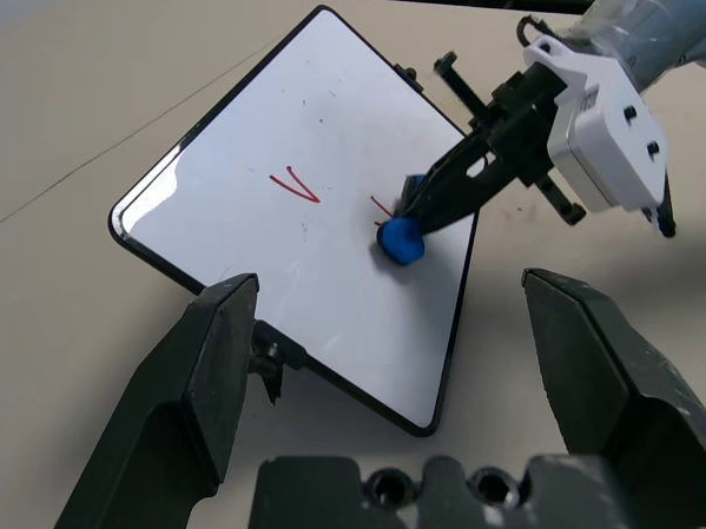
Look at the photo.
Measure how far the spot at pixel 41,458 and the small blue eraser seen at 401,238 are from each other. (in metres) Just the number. 0.240
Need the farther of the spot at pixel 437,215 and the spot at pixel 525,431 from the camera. spot at pixel 437,215
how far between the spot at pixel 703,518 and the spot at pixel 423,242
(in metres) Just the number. 0.279
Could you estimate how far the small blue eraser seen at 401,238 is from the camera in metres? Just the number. 0.304
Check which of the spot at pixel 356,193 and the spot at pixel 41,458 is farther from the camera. spot at pixel 356,193
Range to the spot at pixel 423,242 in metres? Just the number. 0.339
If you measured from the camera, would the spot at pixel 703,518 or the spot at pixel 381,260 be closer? spot at pixel 703,518
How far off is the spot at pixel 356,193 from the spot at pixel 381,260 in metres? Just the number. 0.050
